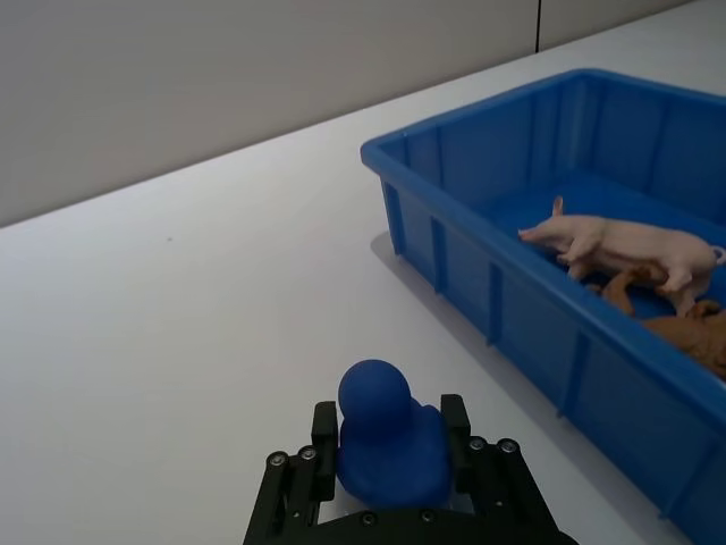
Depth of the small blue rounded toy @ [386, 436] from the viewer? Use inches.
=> 6.1 in
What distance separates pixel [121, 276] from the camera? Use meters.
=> 0.295 m
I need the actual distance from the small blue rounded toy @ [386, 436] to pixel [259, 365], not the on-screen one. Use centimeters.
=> 9.2 cm
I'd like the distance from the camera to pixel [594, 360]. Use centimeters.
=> 14.8 cm
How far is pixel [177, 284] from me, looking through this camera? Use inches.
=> 11.0 in
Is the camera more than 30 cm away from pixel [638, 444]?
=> no
